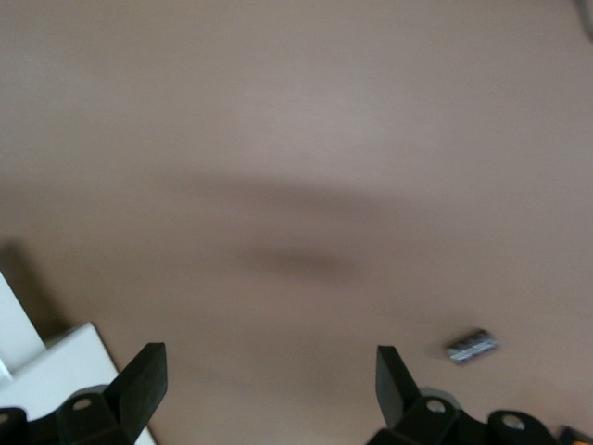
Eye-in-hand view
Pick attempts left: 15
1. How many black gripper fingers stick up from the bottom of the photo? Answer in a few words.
Two fingers
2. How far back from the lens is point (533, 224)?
The camera is 48.4 cm from point (533, 224).
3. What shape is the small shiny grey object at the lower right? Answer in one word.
Cylinder
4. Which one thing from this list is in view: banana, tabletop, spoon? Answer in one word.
Tabletop
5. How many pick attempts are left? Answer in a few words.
15 attempts
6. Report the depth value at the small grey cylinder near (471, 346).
The small grey cylinder near (471, 346) sits about 50.4 cm away.
